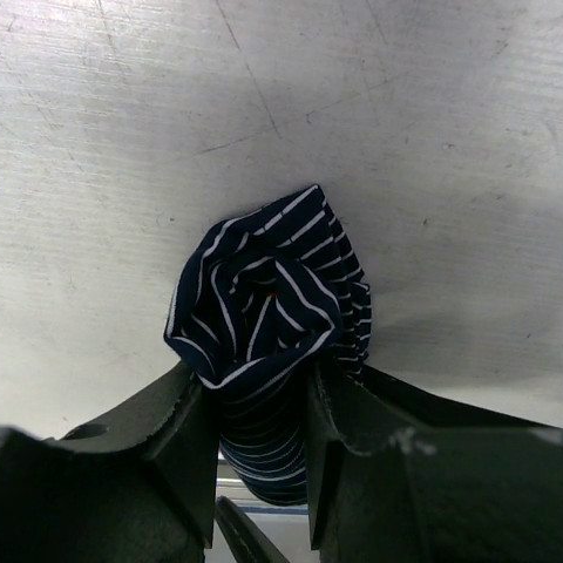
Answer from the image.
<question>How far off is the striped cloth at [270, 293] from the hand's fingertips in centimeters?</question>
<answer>2.5 cm</answer>
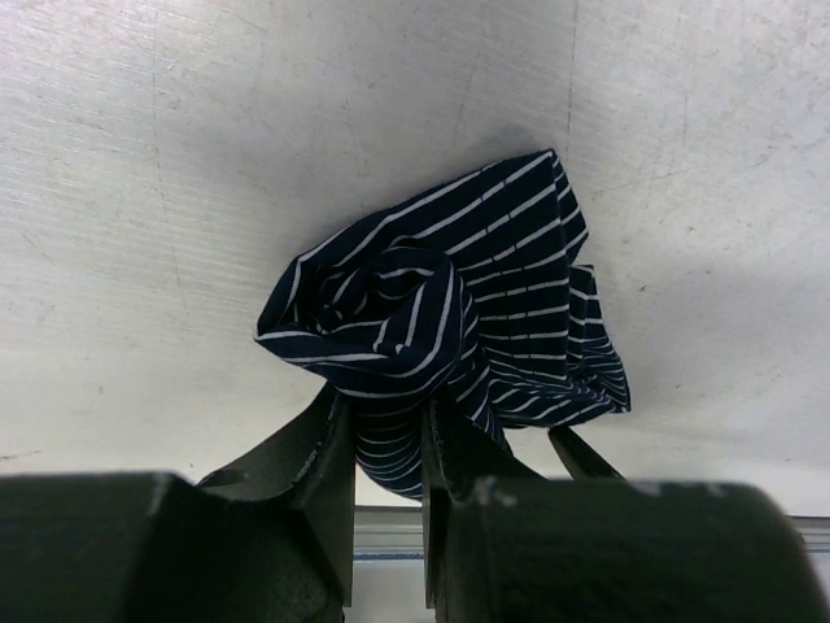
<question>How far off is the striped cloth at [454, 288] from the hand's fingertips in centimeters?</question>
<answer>3.9 cm</answer>
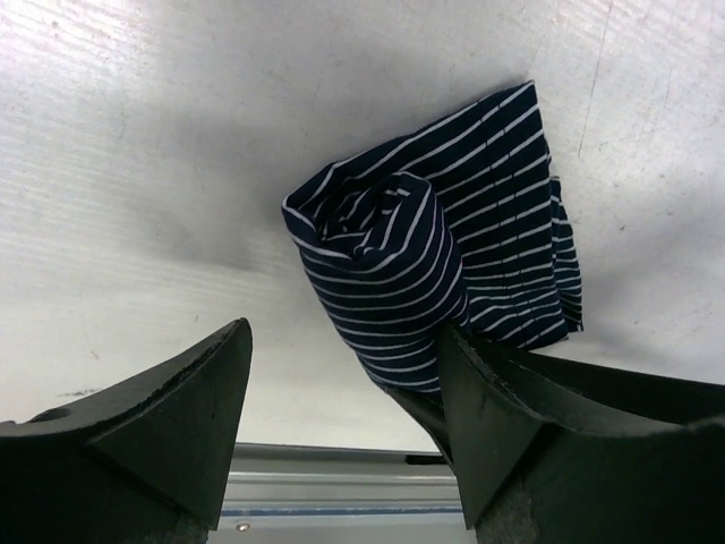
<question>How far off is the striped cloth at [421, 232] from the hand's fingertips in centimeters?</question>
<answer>4.2 cm</answer>
